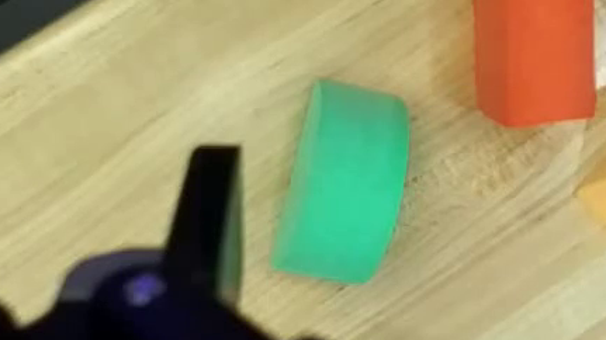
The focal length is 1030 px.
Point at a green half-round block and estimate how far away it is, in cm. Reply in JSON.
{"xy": [339, 219], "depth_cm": 38.2}
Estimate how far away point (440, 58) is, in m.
0.423
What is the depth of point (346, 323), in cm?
43.4
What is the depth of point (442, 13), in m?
0.420
